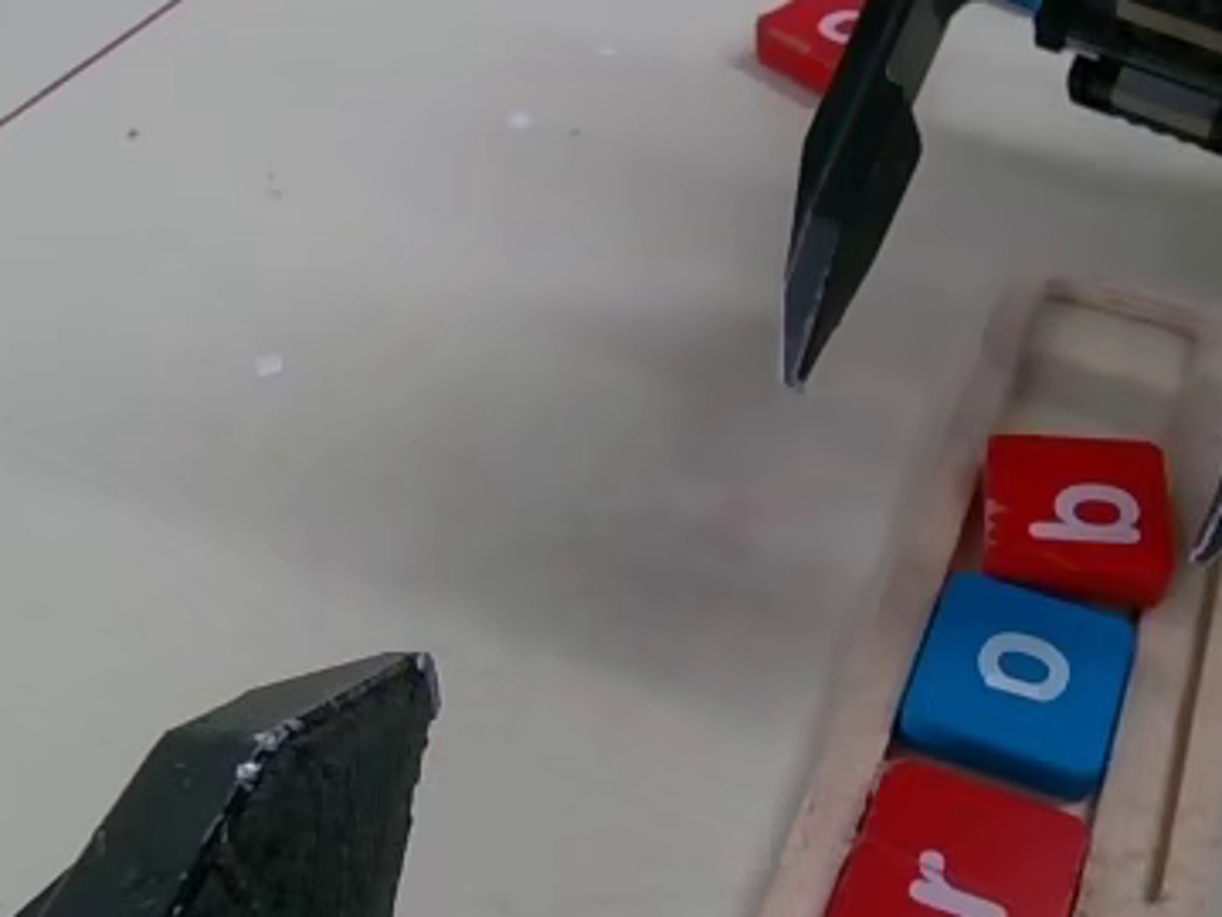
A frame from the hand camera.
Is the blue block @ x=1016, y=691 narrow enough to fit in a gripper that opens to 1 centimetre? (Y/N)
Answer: N
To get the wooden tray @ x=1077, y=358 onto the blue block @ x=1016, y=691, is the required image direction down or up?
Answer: Down
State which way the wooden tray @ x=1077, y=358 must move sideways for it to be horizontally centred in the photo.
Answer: Left
